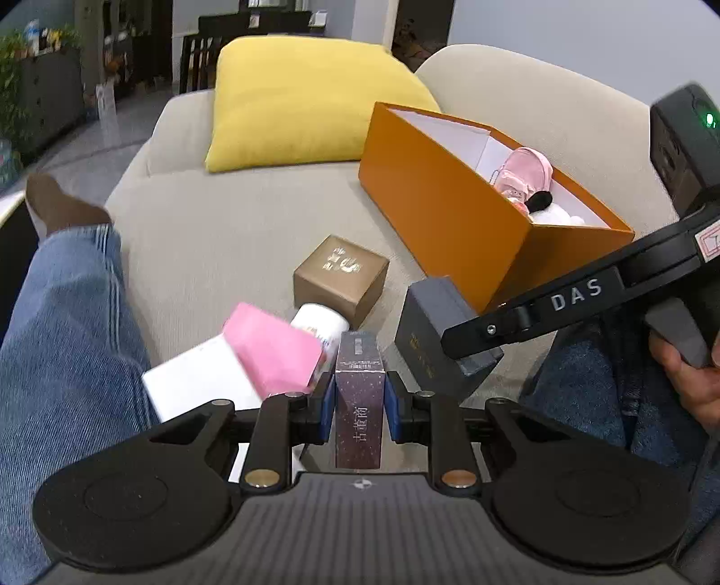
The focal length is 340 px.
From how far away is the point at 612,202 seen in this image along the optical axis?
1.053 feet

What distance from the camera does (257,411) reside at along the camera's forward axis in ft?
0.299

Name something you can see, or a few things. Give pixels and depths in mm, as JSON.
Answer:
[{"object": "open orange box", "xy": [450, 211], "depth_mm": 284}, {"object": "gold box", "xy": [341, 274], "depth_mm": 256}, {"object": "slim dark purple card box", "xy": [360, 405], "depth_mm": 124}, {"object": "yellow cushion", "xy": [311, 99], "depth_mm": 463}, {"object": "small white box", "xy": [319, 319], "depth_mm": 240}]

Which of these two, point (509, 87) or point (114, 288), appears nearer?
point (114, 288)

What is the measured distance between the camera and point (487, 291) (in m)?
0.253

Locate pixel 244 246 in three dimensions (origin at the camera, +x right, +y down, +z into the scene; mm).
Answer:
(-120, -50, 337)

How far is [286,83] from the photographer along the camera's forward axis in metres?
0.463

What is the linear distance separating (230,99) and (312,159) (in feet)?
0.581

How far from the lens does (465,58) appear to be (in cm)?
55.2

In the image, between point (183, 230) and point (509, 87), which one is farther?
point (509, 87)

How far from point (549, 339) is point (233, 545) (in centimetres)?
32.5

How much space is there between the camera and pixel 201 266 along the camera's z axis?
310 millimetres

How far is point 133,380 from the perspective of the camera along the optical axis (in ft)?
0.522

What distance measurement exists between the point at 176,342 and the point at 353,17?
1889 millimetres

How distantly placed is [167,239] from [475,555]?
393 mm

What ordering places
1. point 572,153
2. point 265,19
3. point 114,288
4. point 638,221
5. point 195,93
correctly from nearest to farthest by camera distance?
point 114,288, point 638,221, point 572,153, point 195,93, point 265,19

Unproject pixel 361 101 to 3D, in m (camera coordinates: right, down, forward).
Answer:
(0.004, -0.314, 0.482)

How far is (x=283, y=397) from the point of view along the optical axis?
9.7 centimetres
